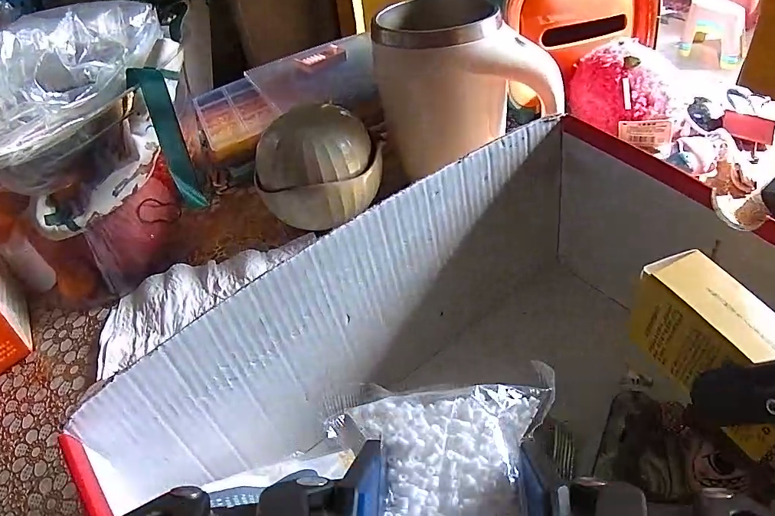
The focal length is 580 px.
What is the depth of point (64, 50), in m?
0.289
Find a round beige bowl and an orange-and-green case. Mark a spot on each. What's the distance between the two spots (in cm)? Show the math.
Round beige bowl: at (315, 162), depth ≈ 35.0 cm
Orange-and-green case: at (579, 7), depth ≈ 41.9 cm
Difference in the image plane ≈ 25.0 cm
Depth difference = 41.9 - 35.0 = 6.9 cm
Total distance = √(difference in the image plane² + depth difference²) = √(25.0² + 6.9²) = 25.9 cm
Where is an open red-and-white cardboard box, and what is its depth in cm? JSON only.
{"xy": [320, 328], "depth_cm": 24.7}
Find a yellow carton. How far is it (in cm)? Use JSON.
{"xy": [695, 320], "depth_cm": 17.4}
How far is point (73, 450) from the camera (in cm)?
17.0
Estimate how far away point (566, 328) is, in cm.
32.3
